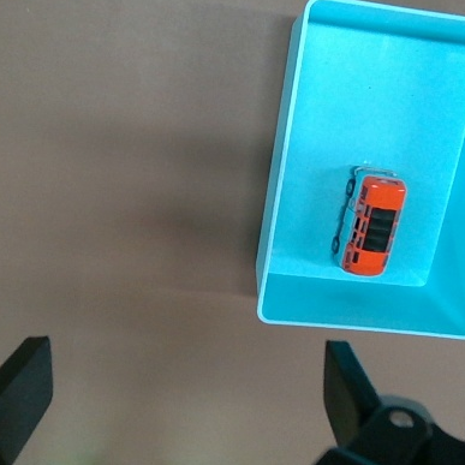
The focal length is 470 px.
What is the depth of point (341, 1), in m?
0.403
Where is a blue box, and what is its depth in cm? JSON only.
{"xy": [427, 96], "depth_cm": 52.3}
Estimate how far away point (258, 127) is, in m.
0.525
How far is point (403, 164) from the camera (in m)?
0.542
